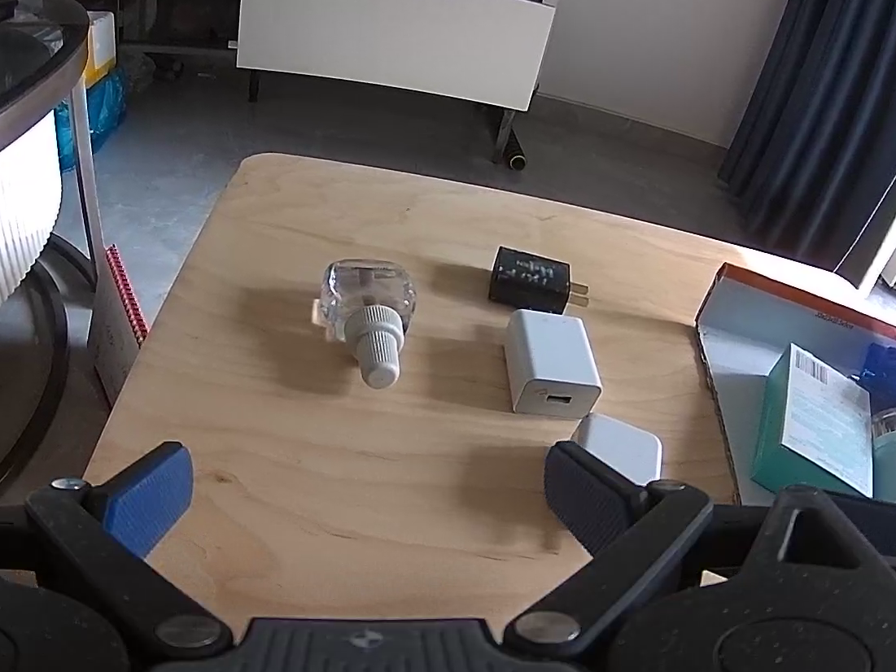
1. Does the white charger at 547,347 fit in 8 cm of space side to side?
Yes.
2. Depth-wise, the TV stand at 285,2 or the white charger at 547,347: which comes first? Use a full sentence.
Between the TV stand at 285,2 and the white charger at 547,347, the one closer to the camera is the white charger.
